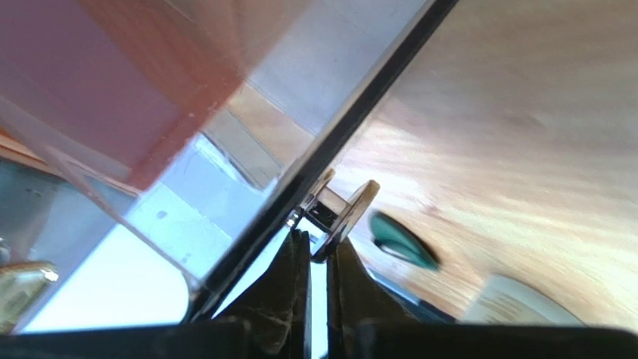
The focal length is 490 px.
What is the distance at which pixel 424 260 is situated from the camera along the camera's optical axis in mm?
281

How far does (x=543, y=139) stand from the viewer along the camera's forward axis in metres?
0.106

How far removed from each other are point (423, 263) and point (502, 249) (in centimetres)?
9.7

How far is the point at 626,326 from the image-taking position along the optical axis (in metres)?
0.165

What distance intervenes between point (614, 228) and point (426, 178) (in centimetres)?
7.3

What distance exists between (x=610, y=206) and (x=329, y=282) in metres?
0.067

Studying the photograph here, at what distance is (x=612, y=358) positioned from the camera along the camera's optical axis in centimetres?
3.2

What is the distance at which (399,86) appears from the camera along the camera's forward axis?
0.440 feet

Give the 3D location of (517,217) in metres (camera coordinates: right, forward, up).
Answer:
(0.063, 0.153, -0.012)

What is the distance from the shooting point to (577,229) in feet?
0.425

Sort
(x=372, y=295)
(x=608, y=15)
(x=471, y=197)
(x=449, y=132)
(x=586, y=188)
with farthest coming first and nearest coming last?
1. (x=471, y=197)
2. (x=449, y=132)
3. (x=586, y=188)
4. (x=372, y=295)
5. (x=608, y=15)

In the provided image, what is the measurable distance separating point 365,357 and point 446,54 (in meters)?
0.084

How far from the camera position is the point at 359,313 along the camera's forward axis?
8.1 centimetres

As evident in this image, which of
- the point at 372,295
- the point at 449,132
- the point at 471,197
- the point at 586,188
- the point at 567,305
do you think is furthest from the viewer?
the point at 567,305

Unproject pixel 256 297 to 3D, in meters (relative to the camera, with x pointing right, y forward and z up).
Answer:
(-0.011, 0.089, -0.021)

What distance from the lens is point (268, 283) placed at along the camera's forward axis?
9.7 centimetres

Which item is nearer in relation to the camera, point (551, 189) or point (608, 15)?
point (608, 15)

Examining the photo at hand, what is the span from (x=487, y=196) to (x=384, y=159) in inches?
2.08

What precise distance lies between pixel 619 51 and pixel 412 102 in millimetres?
67

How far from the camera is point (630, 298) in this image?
0.470 ft

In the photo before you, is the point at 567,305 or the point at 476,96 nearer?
the point at 476,96

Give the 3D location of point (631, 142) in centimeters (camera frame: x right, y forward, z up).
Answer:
(5.7, 8.7, 0.7)

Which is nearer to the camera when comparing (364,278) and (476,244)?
(364,278)
